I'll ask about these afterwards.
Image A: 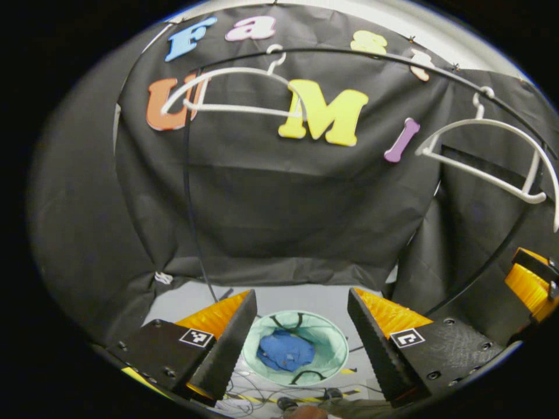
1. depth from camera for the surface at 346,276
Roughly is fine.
approximately 47 in
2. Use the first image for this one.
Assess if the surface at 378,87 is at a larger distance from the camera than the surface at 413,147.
nope
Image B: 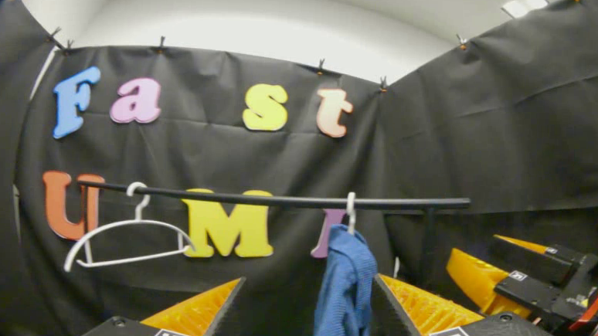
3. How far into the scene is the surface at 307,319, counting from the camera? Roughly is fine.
approximately 35 in
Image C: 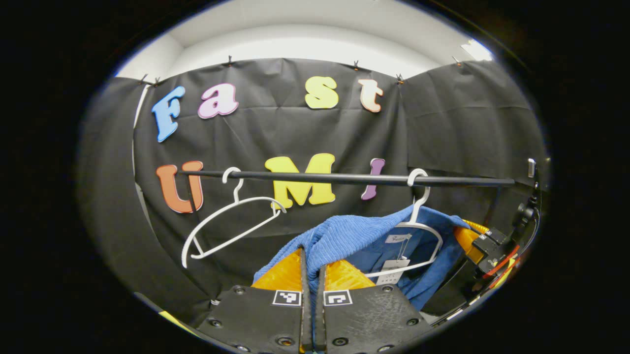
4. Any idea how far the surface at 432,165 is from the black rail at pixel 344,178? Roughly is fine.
approximately 31 in
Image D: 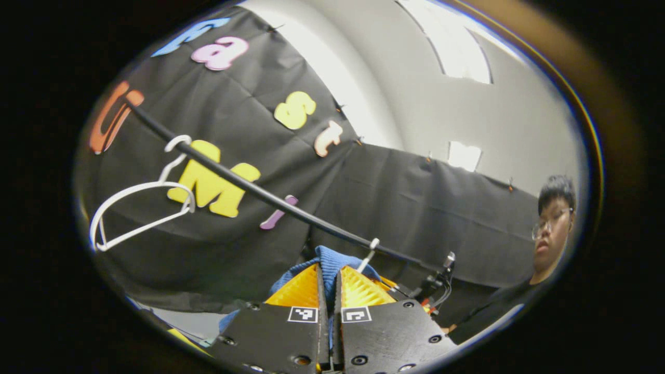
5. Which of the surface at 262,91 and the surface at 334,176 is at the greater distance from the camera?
the surface at 334,176
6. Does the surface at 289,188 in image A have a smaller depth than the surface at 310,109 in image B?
yep
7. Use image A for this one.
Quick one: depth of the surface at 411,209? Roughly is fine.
approximately 34 in
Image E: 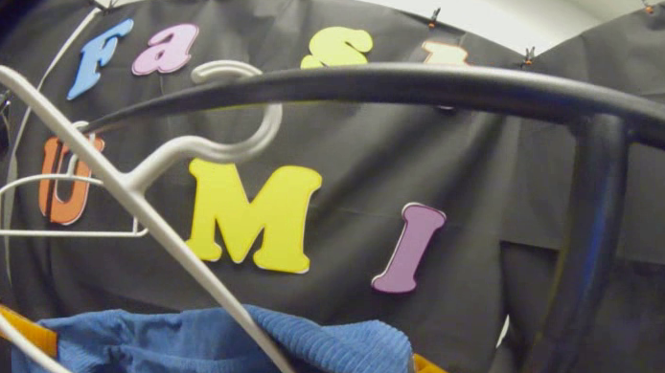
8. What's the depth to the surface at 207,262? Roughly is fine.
approximately 29 in
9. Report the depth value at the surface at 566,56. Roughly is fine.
approximately 26 in
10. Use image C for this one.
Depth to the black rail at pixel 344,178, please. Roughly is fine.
approximately 9 in
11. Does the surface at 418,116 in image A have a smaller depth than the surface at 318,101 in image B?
yep
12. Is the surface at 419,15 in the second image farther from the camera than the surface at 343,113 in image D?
yep
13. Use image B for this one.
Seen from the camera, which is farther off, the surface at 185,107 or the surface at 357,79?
the surface at 357,79
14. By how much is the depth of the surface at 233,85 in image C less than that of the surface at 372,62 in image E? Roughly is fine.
11 in
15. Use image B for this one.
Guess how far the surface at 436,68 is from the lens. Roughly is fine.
approximately 31 in
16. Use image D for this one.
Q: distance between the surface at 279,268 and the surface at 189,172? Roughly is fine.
approximately 37 in
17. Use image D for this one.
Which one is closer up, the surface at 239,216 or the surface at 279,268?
the surface at 239,216
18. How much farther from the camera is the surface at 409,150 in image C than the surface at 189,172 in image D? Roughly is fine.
16 in
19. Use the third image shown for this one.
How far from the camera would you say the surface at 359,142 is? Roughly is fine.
approximately 32 in
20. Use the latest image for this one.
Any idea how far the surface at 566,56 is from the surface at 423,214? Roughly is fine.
approximately 29 in
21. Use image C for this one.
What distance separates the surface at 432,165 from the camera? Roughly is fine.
approximately 28 in
